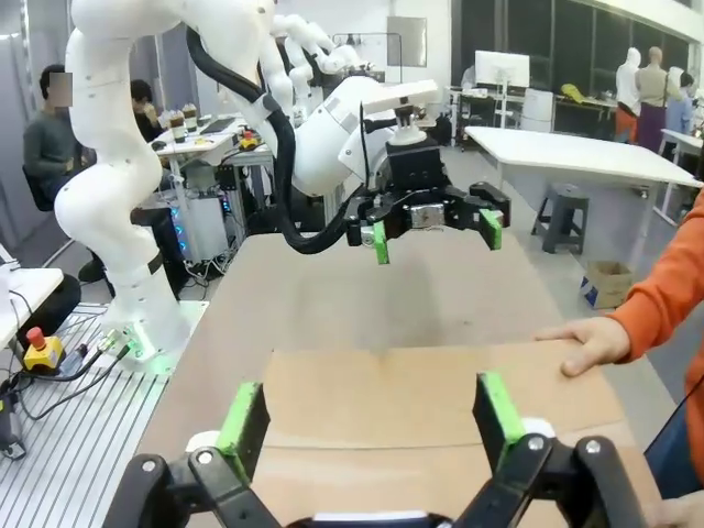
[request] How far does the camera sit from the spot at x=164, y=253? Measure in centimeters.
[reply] Roughly 204.8 cm.
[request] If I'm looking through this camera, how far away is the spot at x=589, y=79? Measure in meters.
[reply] Depth: 4.442 m.
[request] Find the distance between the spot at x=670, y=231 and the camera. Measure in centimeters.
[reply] Looks like 259.4 cm.
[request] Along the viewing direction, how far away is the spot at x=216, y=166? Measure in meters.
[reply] Depth: 2.150 m.
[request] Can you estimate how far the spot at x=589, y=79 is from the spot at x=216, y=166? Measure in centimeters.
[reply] Estimated: 507.2 cm.
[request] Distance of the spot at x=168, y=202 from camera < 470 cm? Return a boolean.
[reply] True
